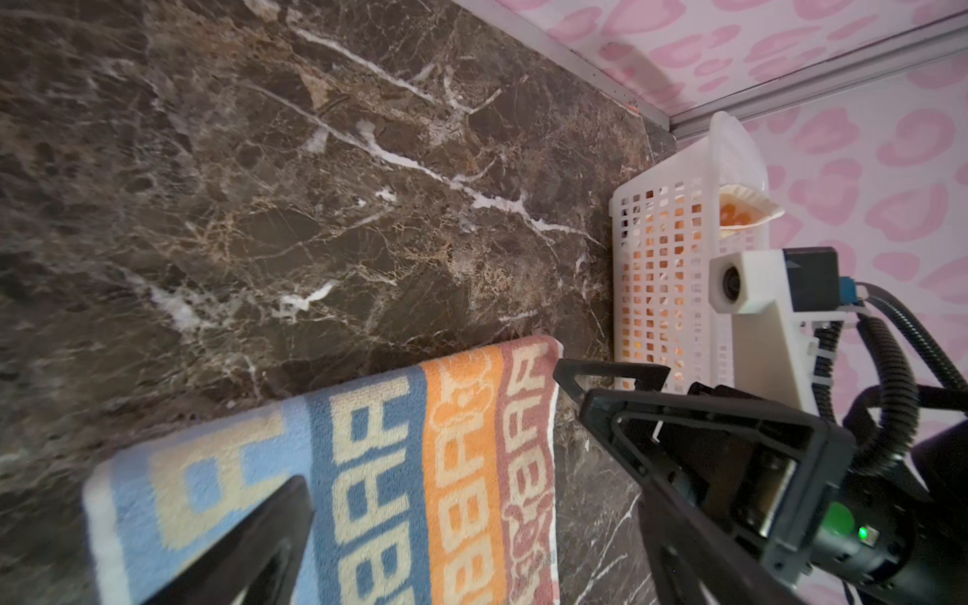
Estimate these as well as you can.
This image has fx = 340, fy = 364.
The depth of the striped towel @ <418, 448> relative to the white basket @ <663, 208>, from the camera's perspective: closer.
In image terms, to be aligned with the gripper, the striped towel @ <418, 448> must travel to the right.
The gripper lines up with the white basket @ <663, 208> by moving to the right.
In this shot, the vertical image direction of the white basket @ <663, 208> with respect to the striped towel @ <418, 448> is up.
